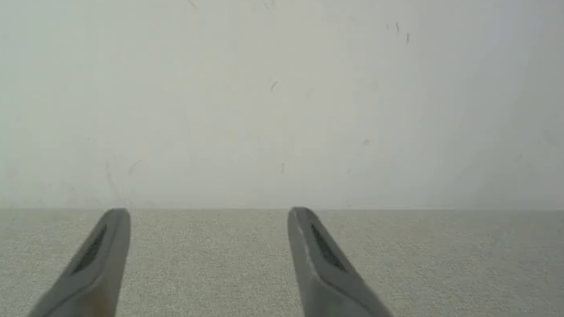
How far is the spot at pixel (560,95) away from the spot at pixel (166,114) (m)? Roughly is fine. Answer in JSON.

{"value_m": 0.61}

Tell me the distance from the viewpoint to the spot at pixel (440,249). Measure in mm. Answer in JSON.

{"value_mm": 391}

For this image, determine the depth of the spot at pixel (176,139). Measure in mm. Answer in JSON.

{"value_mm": 568}

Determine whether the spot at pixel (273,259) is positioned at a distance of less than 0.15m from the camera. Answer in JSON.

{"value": false}

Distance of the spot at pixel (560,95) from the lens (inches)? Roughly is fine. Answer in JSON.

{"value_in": 26}

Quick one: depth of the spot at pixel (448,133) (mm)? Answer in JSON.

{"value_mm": 657}

